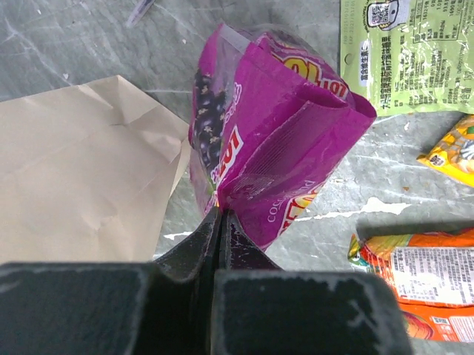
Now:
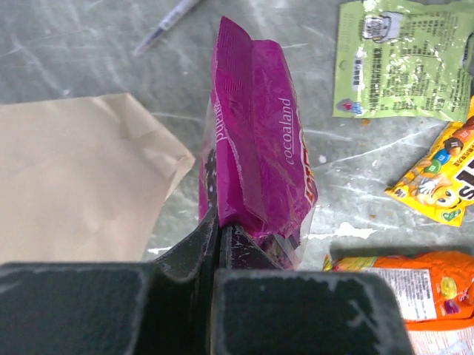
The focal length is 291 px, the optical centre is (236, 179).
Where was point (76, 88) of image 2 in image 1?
[74, 71]
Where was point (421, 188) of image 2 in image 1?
[463, 153]
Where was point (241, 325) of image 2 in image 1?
on the gripper
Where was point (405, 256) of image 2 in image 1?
[446, 232]
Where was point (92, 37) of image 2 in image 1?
[84, 11]
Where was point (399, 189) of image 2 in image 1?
[435, 156]
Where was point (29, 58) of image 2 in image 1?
[26, 43]
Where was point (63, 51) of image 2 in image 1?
[56, 31]
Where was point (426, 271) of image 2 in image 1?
[473, 249]
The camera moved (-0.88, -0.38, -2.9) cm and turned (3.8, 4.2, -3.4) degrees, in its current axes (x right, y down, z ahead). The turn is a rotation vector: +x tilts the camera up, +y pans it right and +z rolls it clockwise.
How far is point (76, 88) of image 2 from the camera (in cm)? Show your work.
Match in image 1: (74, 71)
Lens distortion: small
Without the rotation = (74, 71) rotated by (-3.8, -4.2, 3.4) degrees = (56, 78)
Parallax in x = 56 - 76 = -20 px
Pixels from centre = 56 - 236 = -180 px
Depth = (focal length * move right - pixels from centre * move ahead) / parallax = (291 * (-0.88) - (-180) * (-2.9)) / (-20) = (-256.08 - 522) / (-20) = -778.08 / (-20) = 38.9 cm
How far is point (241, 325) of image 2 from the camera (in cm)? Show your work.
Match in image 1: it moves with the camera, so can't triangulate
Estimated depth: about 3.0 cm
